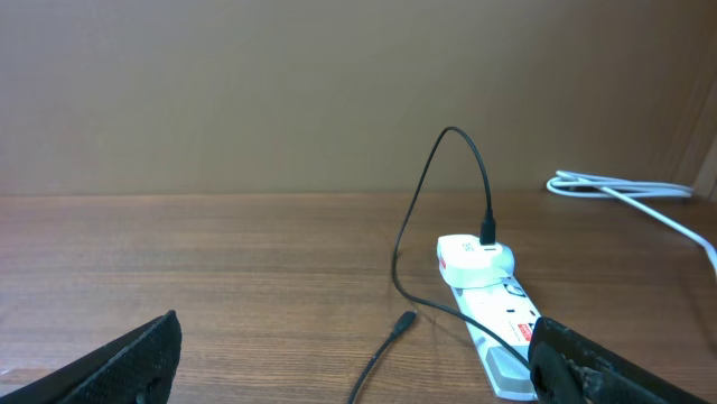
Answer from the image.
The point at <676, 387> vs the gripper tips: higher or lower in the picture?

lower

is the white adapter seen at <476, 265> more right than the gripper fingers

yes

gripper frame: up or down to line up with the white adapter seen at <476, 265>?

down

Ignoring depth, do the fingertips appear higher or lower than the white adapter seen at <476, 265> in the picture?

lower

